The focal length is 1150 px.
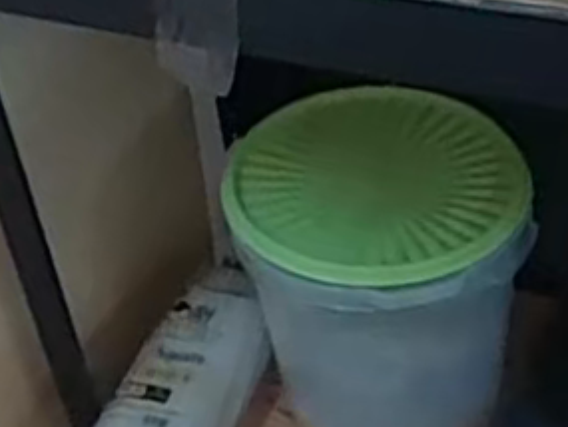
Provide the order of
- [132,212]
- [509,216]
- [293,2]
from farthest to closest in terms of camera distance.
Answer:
[132,212] → [509,216] → [293,2]

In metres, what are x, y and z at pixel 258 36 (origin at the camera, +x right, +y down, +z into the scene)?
(-0.012, -0.085, 0.557)

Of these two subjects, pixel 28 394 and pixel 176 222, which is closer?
pixel 28 394

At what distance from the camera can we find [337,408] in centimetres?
86.7

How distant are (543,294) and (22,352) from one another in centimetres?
42.5

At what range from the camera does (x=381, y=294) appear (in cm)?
73.1

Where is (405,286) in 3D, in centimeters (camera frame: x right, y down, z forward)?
(7.7, 4.6, 73.2)

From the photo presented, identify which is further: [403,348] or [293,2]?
[403,348]

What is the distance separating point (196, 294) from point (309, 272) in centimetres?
19.6

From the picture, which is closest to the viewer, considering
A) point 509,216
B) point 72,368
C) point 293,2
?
point 293,2

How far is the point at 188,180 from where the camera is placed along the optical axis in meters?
0.970

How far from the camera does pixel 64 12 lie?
24.05 inches

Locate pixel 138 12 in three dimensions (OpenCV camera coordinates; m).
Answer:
(-0.074, -0.102, 0.587)

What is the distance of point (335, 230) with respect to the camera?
2.531 feet

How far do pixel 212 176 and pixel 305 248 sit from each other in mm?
247

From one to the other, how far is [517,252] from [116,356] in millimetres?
432

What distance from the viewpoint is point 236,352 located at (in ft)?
2.921

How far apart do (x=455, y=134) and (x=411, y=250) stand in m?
0.107

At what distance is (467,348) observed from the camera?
0.823 metres

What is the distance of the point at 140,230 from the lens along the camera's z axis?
98.6 cm

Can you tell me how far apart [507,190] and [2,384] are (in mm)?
400

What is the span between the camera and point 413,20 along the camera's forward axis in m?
0.513
